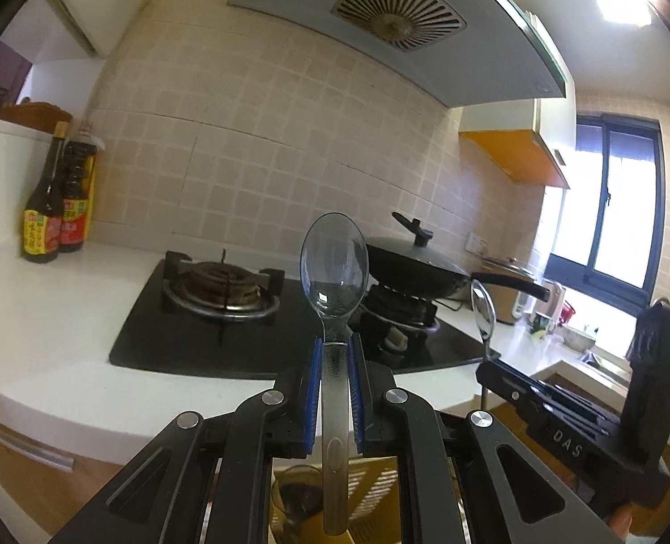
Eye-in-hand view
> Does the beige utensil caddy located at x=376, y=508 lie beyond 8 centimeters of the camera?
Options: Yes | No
Yes
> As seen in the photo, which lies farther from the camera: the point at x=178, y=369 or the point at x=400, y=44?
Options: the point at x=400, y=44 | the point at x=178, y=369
the point at x=400, y=44
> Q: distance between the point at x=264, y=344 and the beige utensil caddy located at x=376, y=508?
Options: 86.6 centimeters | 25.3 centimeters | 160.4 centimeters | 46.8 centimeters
25.3 centimeters
